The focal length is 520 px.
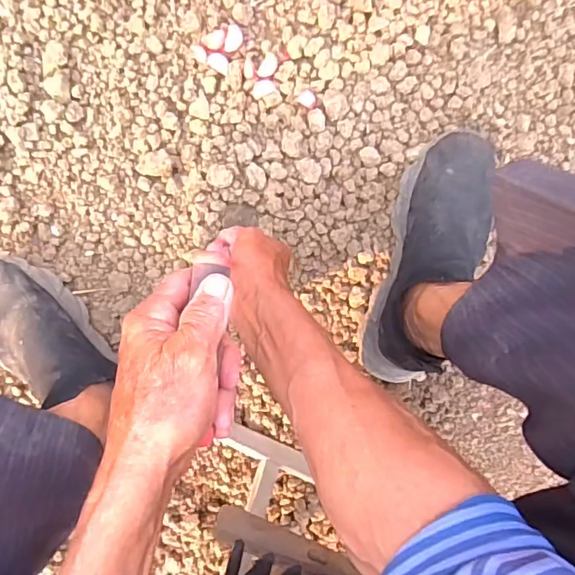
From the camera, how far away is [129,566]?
25.1cm

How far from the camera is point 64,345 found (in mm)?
510

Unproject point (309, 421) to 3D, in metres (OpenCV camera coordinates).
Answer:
(0.014, 0.092, 0.359)

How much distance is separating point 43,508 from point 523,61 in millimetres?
665

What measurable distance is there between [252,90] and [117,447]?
0.448 metres

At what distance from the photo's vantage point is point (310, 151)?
59.7 centimetres

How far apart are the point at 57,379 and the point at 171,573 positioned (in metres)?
0.324

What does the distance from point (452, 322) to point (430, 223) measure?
5.01 inches

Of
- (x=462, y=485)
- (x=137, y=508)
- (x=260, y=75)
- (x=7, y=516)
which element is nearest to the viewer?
(x=137, y=508)

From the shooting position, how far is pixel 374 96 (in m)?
0.595

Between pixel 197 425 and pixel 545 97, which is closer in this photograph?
pixel 197 425

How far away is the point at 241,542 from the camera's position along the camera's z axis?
0.449 metres

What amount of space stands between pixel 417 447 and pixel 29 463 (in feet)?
0.983

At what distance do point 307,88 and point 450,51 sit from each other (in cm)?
16.8

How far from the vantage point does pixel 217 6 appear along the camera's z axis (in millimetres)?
572

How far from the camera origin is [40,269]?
1.821 ft

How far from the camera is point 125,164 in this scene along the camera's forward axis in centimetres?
57.9

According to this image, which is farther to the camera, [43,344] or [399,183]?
[399,183]

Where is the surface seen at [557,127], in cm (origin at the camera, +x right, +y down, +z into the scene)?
(31.7, -18.9, 63.3)

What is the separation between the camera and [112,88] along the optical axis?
0.569m

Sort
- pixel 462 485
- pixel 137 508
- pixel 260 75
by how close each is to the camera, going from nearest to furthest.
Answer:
pixel 137 508 < pixel 462 485 < pixel 260 75

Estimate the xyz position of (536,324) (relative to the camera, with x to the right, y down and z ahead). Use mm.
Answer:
(165, 25, 356)

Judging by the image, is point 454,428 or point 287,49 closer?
point 287,49
